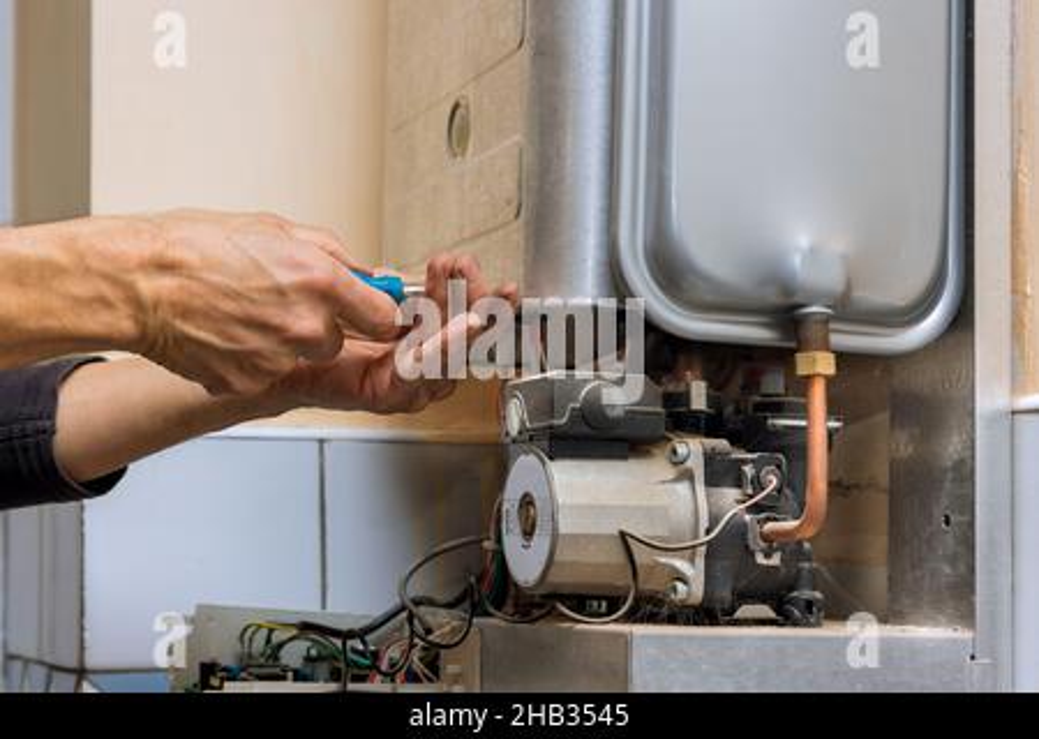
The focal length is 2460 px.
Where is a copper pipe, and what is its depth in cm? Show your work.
Pixel: (816, 428)
Opposite edges: (802, 539), (820, 310)
Apparent span = sqrt((820 - 802)^2 + (539 - 310)^2) = 230 px
Physical span ≈ 13.4 cm
Distance from the camera = focal length * physical span / apparent span = 2460 * 13.4 / 230 = 143.3 cm
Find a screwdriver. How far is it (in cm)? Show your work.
Pixel: (391, 287)
Opposite edges: (354, 275), (423, 296)
Apparent span = sqrt((423 - 354)^2 + (296 - 275)^2) = 72 px
Physical span ≈ 4.0 cm
Distance from the camera = focal length * physical span / apparent span = 2460 * 4.0 / 72 = 136.7 cm
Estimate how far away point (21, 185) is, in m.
2.08
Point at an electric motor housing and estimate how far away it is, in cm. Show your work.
Pixel: (656, 511)
Opposite edges: (504, 499), (811, 553)
Apparent span = sqrt((811 - 504)^2 + (553 - 499)^2) = 312 px
Physical span ≈ 18.1 cm
Distance from the camera = focal length * physical span / apparent span = 2460 * 18.1 / 312 = 142.7 cm
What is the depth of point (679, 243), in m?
1.43
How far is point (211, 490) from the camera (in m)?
1.85
